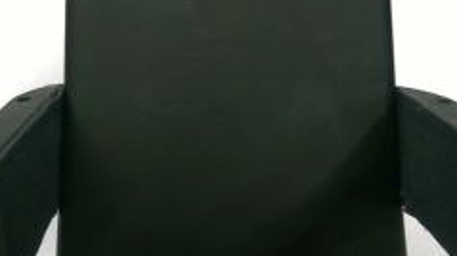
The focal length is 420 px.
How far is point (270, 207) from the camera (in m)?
0.09
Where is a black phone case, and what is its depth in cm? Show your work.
Pixel: (230, 205)
Edge pixels: (65, 80), (392, 80)
Apparent span = 392 − 65 = 327 px
Physical span ≈ 7.1 cm
Distance from the camera = focal length × physical span ÷ apparent span = 420 × 7.1 ÷ 327 = 9.1 cm
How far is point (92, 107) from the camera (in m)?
0.09
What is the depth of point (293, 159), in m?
0.09
